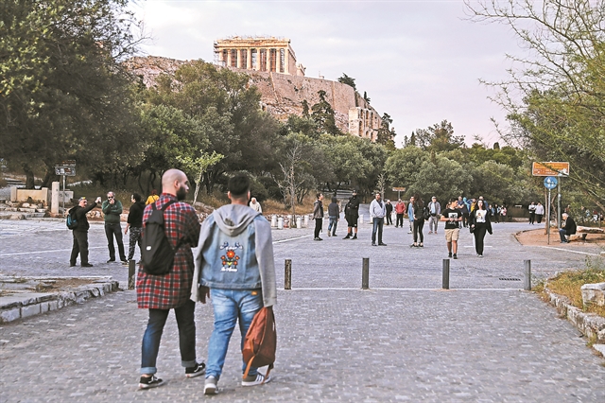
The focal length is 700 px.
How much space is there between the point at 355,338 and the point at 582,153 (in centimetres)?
1754

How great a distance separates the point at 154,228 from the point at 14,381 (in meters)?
1.66

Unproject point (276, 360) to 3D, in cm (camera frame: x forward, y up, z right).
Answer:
(640, -145, -24)

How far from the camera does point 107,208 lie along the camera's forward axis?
16.1 m

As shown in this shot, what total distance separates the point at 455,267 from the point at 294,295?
22.5ft

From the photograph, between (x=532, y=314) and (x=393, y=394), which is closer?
(x=393, y=394)

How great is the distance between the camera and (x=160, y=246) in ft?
18.0

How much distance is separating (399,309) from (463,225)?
35.6 m

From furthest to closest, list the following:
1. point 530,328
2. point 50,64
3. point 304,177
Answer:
point 304,177 → point 50,64 → point 530,328

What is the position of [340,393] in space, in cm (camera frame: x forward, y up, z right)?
(532, -145, 29)

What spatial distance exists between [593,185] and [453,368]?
5.47 metres

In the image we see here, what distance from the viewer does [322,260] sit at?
18062 mm

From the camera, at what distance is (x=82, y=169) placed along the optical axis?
45.7 meters

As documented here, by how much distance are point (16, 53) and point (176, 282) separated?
580 cm

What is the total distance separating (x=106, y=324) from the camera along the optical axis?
8.38m

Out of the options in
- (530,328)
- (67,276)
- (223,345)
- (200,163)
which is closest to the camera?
(223,345)

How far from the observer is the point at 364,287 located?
12008 mm

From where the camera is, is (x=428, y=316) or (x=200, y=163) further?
(x=200, y=163)

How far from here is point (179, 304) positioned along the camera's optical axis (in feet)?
18.2

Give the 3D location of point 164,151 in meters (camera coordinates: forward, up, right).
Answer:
(46.28, 3.27, -9.05)

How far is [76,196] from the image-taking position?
41.3 m

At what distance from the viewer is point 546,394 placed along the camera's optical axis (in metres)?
5.44

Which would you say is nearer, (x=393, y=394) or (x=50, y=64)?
(x=393, y=394)
